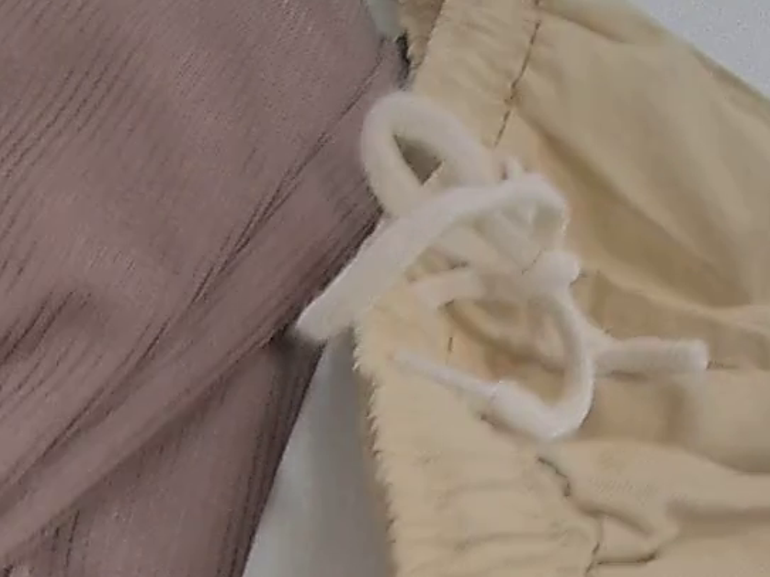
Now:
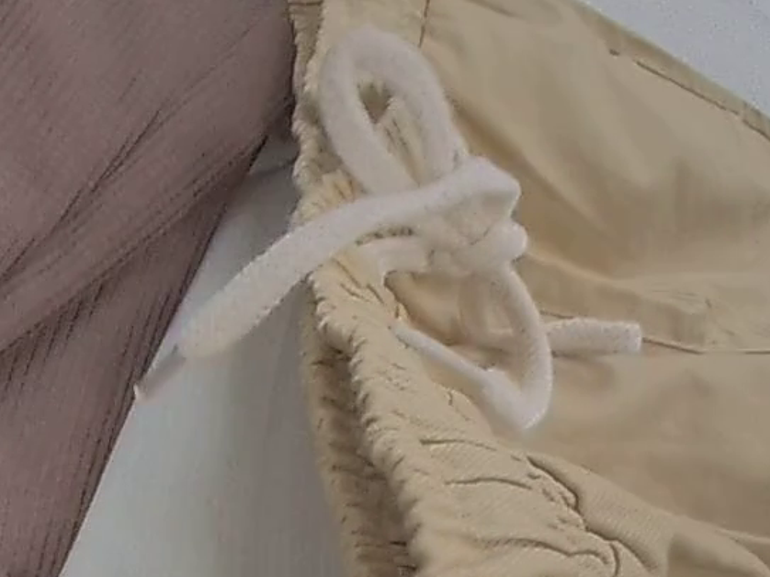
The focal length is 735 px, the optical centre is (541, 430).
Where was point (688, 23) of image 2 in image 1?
[760, 61]
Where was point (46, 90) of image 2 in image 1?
[165, 157]
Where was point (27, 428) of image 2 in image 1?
[164, 532]
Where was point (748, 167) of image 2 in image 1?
out of view
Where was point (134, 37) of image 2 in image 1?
[250, 98]
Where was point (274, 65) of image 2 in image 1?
hidden
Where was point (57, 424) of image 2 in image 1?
[195, 526]
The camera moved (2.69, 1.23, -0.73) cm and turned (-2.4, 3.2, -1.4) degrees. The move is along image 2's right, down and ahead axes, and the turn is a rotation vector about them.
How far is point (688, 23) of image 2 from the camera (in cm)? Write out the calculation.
In image 1: (760, 61)
Lens distortion: too large to triangulate
Estimated depth ≈ 42.9 cm
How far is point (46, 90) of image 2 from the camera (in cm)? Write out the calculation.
In image 1: (165, 157)
Lens distortion: too large to triangulate
Estimated depth ≈ 13.2 cm
